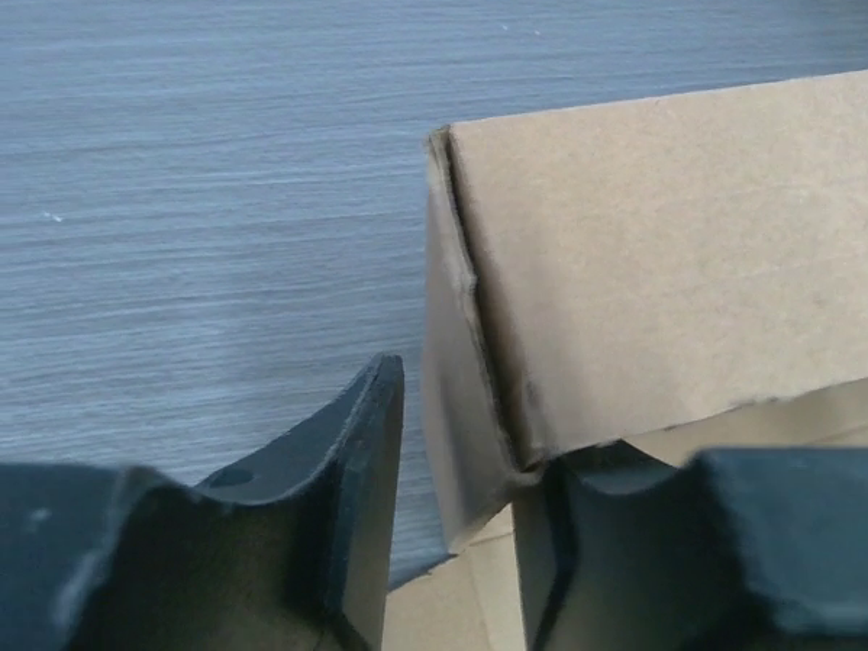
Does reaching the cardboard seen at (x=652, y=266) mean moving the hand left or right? Confirmed: right.
